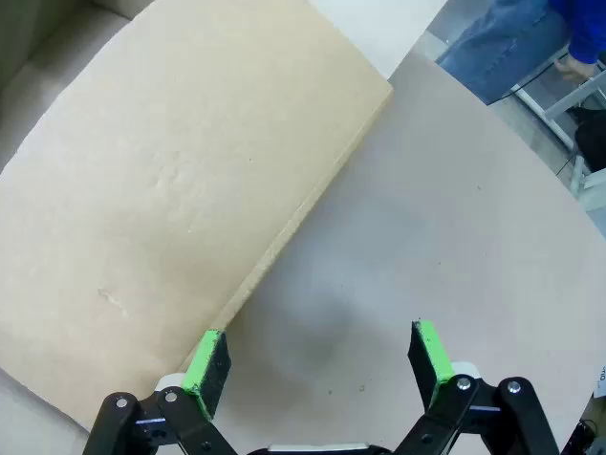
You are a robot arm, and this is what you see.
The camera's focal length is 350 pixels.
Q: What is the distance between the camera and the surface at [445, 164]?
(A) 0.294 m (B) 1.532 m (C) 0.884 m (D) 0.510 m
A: (A) 0.294 m
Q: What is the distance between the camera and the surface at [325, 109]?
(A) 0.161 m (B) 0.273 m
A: (A) 0.161 m
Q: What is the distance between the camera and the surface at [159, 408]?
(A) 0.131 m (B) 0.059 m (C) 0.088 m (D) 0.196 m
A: (C) 0.088 m
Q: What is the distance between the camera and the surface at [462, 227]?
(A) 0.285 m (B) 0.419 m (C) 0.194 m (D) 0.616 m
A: (A) 0.285 m
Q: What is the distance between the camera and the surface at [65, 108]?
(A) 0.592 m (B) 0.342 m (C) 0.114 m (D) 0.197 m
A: (C) 0.114 m
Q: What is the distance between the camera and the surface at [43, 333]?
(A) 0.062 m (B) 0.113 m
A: (B) 0.113 m
